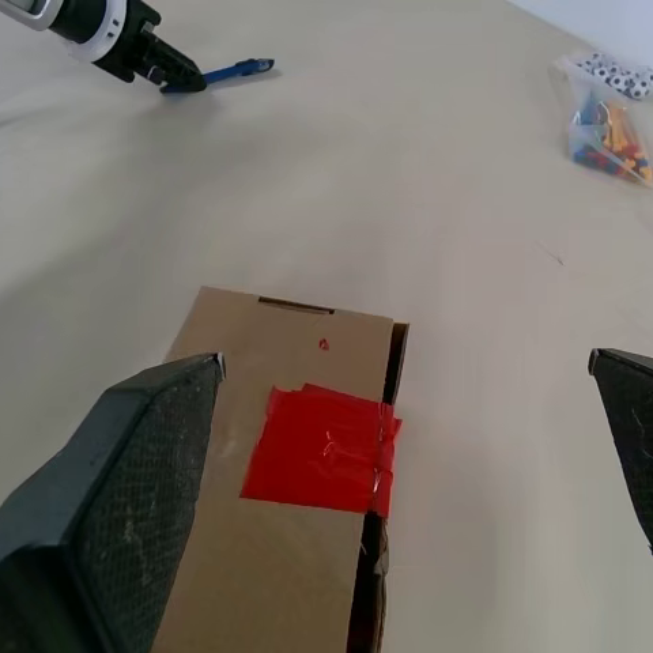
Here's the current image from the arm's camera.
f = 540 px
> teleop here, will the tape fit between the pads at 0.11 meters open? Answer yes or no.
Yes
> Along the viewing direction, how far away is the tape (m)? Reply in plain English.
The range from the camera to the tape is 0.195 meters.
